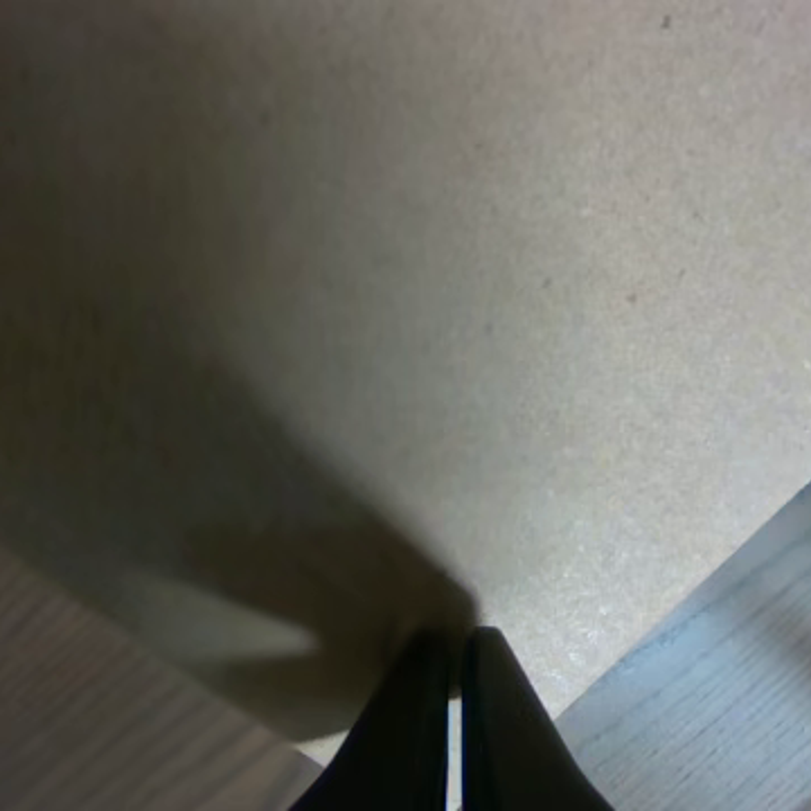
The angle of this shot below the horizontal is 69 degrees.
